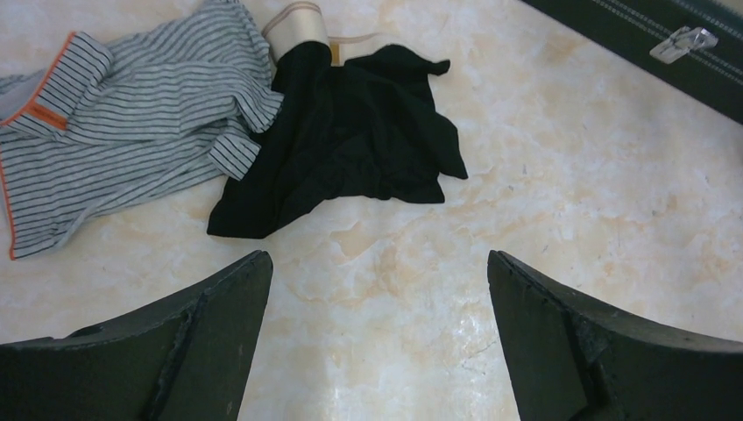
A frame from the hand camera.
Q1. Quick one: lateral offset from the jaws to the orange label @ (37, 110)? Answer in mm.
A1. Left by 262mm

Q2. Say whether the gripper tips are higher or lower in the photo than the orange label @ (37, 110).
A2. Lower

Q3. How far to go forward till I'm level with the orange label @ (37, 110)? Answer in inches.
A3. Around 6.4in

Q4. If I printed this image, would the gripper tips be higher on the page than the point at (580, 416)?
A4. Yes

